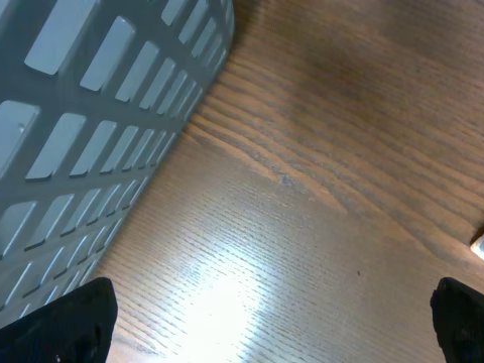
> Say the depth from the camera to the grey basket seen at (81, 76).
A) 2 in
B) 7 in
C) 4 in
C
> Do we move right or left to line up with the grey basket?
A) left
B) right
A
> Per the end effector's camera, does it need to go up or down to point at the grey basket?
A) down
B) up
B
